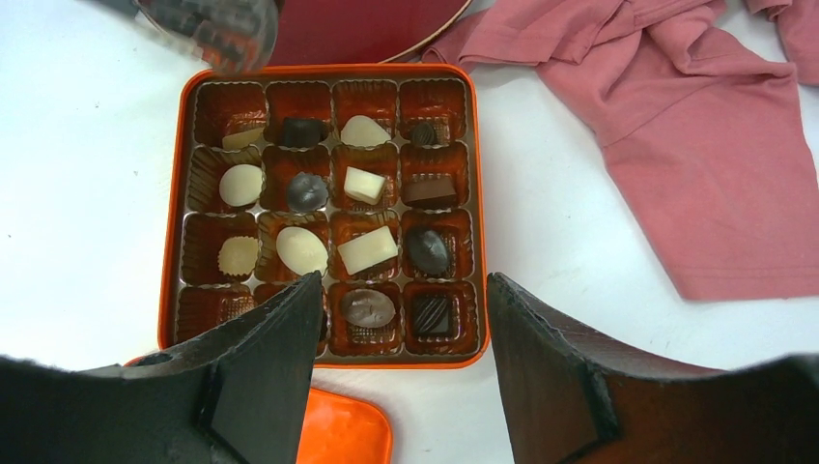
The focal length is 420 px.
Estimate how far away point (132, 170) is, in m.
0.30
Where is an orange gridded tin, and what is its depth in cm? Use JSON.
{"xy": [405, 96], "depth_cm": 28.0}
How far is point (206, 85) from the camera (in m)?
0.26
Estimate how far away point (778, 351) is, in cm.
28.4
